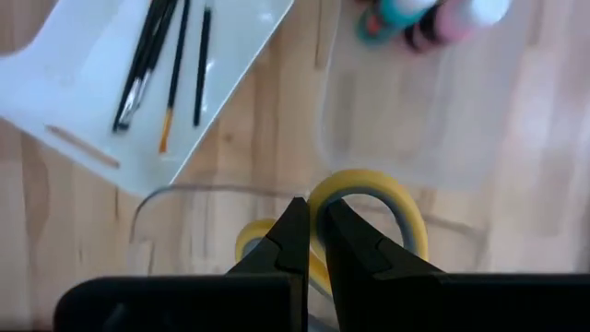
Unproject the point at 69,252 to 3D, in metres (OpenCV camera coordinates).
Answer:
(-0.223, 0.088, 0.297)

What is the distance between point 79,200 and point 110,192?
30mm

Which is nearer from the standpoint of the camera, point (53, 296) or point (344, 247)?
point (344, 247)

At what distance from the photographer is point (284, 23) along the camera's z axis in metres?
0.287

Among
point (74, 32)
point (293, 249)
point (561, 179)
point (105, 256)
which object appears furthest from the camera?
point (561, 179)

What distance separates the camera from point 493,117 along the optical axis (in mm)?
323

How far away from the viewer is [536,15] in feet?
1.018

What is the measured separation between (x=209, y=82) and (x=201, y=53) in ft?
0.090

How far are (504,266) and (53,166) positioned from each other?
0.499 metres

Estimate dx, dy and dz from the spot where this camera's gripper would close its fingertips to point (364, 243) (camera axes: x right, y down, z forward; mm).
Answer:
(6, 1, -38)

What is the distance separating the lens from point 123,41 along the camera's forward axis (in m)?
0.273

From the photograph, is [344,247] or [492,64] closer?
[344,247]

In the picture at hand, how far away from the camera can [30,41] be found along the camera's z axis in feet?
0.873

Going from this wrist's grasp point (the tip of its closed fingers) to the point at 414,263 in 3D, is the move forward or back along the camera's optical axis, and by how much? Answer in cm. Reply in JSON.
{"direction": "back", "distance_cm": 4.7}

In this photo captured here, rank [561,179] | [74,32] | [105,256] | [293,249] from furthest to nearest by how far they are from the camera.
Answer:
1. [561,179]
2. [105,256]
3. [74,32]
4. [293,249]

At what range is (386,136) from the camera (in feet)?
1.031

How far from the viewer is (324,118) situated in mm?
305

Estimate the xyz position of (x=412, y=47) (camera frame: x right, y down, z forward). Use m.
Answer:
(0.120, -0.117, 0.303)

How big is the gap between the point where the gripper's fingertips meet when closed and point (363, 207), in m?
0.219

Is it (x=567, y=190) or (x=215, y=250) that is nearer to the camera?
(x=215, y=250)

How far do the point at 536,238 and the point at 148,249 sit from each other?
437 mm

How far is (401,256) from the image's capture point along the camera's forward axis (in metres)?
0.065

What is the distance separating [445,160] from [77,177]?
37.5 centimetres

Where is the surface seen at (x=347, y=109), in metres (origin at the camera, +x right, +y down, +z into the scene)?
(0.054, -0.055, 0.306)

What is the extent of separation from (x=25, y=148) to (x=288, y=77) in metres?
0.256

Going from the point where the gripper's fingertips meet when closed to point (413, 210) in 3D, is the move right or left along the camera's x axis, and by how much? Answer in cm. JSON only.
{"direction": "right", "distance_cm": 3.1}

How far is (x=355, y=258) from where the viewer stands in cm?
6.7
